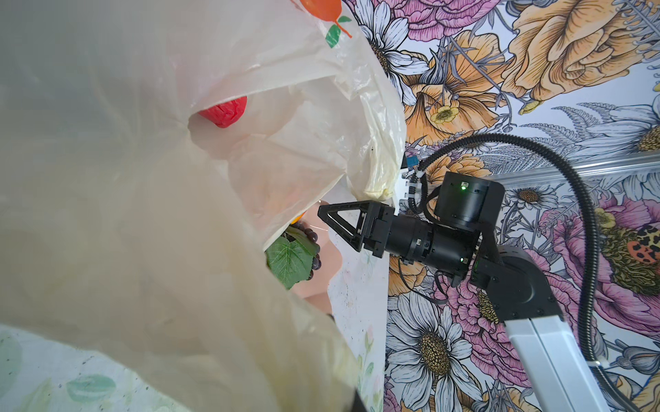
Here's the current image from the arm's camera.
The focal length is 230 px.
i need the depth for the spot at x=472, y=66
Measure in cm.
The camera is 50 centimetres from the spot at x=472, y=66.
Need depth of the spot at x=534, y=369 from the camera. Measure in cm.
It's about 25 centimetres away.
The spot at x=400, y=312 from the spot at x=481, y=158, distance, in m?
Somewhere around 0.55 metres.
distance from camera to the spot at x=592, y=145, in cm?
About 63 centimetres.
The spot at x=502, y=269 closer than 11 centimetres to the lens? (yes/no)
No.
